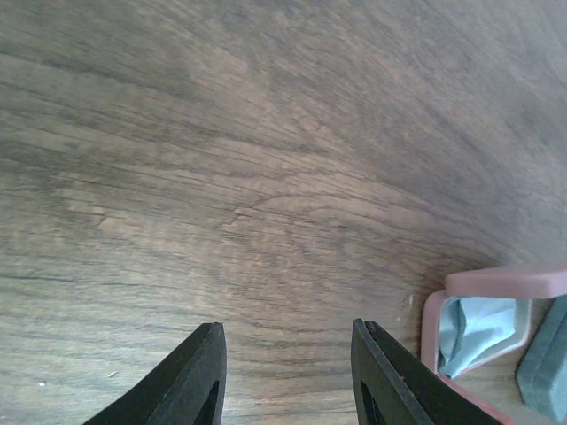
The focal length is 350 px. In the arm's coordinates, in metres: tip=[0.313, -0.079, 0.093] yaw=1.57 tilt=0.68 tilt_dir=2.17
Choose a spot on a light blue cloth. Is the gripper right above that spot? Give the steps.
Light blue cloth: pixel (475, 323)
Where the gripper would land: (189, 277)
Error right in the picture ~ 0.258 m
Error up in the picture ~ -0.081 m
Picture right, in the arm's axes = (cos(yaw), sin(yaw)) = (cos(1.57), sin(1.57)) = (0.001, 1.000)
Picture up, in the arm's axes = (-sin(yaw), cos(yaw)) = (-1.000, 0.001)
Move = error right * picture right + error up * picture up = 0.258 * (0.001, 1.000) + (-0.081) * (-1.000, 0.001) = (0.081, 0.258) m
Target = tip + move = (0.313, -0.079) + (0.081, 0.258) = (0.394, 0.179) m
Distance to move = sqrt(0.081**2 + 0.258**2) = 0.270 m
Lined up (within 0.02 m)? 0.270 >= 0.02, so no
